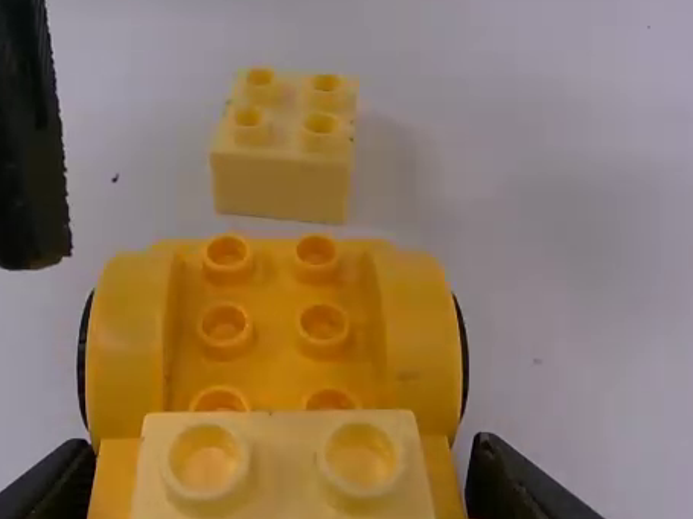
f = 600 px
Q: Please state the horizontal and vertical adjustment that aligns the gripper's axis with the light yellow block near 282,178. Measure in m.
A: 0.001 metres right, 0.027 metres up.
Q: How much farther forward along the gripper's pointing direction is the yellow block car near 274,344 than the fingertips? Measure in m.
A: Approximately 0.010 metres.
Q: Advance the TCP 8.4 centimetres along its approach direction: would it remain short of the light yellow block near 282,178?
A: no
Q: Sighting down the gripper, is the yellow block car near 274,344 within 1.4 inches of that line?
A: yes
